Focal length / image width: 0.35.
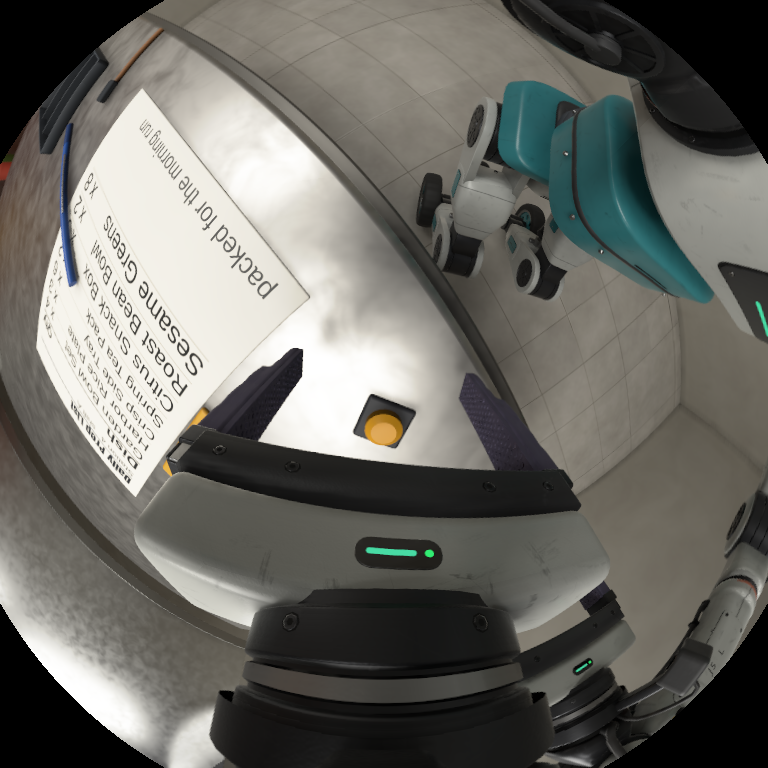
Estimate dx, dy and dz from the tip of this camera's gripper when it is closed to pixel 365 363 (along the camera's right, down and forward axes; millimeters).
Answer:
(-17, -11, 33)

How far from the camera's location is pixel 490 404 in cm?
15.7

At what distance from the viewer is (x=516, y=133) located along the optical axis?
0.788ft

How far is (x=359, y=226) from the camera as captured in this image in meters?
0.192

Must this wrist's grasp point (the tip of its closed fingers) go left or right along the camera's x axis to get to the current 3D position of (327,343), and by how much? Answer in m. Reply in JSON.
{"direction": "left", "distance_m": 0.051}

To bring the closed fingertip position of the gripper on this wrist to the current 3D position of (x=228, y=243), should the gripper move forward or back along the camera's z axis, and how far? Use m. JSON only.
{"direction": "back", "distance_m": 0.019}

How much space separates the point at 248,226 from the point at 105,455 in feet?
1.771

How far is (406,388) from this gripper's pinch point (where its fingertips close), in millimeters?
50

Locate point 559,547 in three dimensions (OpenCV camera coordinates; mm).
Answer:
(46, 43, 50)

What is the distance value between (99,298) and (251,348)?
0.270 metres

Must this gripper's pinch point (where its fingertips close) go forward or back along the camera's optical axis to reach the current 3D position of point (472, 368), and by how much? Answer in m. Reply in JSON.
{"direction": "forward", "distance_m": 0.035}

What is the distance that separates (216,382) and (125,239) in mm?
221

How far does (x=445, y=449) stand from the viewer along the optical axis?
0.281 meters

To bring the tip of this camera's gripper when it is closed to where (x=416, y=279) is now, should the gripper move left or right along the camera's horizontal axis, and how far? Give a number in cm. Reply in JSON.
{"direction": "right", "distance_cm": 2.7}

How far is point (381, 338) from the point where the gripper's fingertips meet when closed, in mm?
40

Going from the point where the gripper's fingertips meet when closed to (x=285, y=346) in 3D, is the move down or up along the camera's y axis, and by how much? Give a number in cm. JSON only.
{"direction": "up", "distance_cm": 2.7}

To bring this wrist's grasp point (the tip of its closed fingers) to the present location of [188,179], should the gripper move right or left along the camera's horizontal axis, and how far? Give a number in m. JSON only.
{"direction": "left", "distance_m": 0.193}

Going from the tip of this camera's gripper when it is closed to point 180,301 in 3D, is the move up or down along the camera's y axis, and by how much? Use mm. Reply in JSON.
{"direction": "up", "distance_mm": 77}

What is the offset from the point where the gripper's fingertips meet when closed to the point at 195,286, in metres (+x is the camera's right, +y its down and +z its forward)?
(-0.185, -0.088, -0.005)

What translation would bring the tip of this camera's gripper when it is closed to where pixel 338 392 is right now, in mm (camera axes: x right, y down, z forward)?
(-44, 16, 45)
